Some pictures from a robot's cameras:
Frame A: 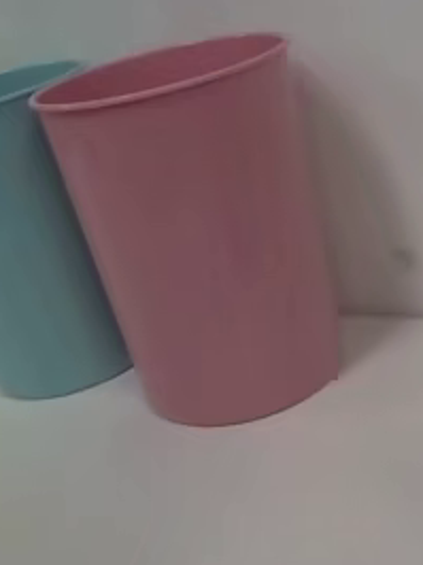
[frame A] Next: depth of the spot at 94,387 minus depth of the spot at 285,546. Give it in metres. 0.226
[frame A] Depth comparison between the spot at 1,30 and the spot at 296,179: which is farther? spot at 1,30
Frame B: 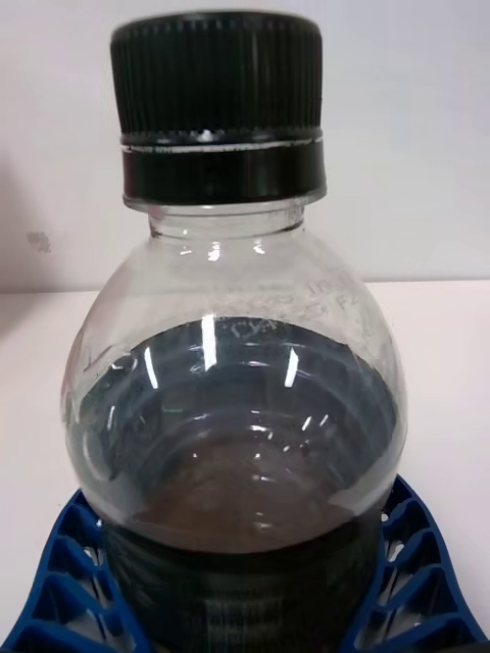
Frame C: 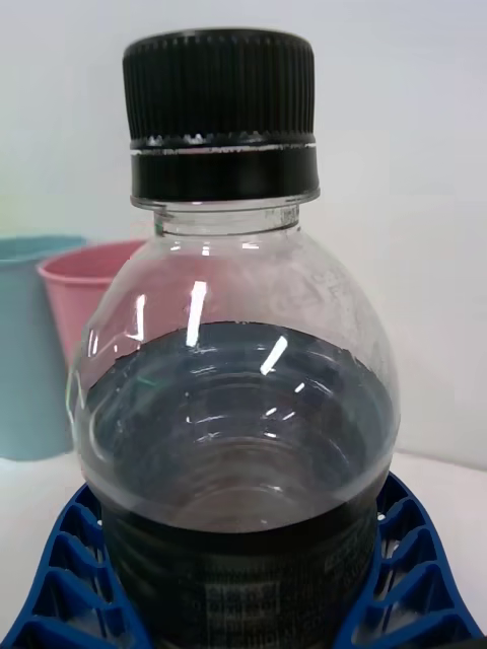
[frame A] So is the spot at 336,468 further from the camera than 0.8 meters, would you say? No.
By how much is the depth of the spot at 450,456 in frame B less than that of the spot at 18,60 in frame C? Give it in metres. 0.236
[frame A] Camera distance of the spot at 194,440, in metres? 0.551
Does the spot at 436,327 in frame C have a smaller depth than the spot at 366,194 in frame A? Yes.
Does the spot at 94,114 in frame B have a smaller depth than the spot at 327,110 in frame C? Yes.
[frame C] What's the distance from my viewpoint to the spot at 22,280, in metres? 0.356
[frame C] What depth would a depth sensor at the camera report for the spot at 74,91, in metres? 0.429
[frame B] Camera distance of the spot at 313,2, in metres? 0.240
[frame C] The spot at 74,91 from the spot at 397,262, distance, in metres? 0.384
